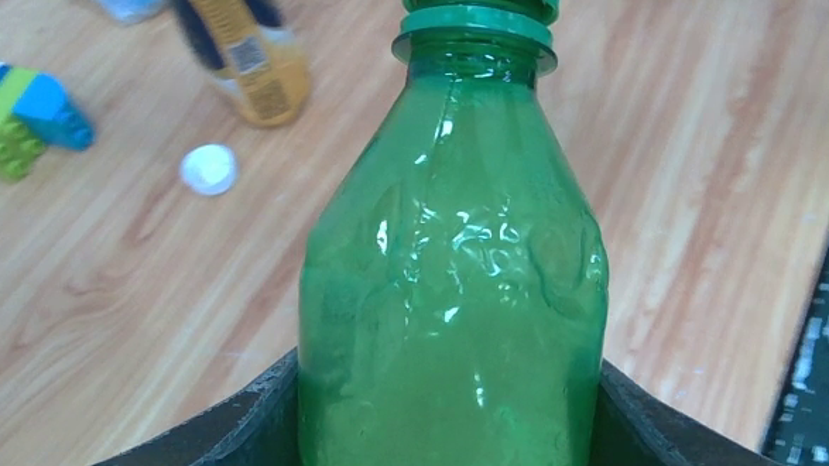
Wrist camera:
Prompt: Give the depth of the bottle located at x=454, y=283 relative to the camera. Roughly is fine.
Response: 10 centimetres

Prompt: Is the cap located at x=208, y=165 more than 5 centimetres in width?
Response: no

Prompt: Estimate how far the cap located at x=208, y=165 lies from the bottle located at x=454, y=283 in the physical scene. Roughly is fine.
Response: 32 centimetres

